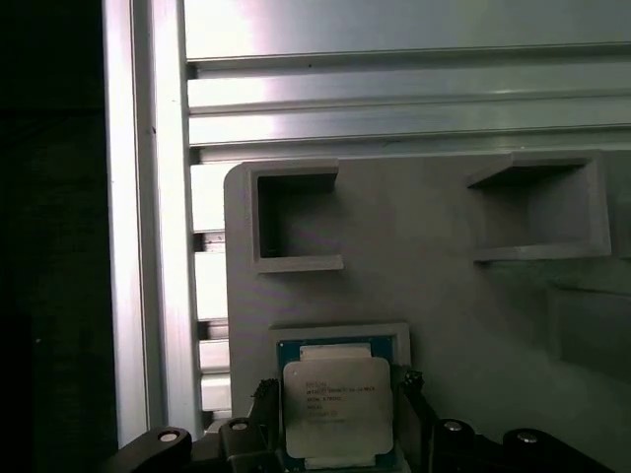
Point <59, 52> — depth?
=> Its depth is about 101.8cm.
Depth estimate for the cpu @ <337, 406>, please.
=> The depth is 15.2cm.
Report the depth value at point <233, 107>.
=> It's roughly 18.2cm from the lens.
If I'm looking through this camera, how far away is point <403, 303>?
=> Maybe 17.2cm.
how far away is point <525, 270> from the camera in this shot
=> It's roughly 17.3cm from the lens.
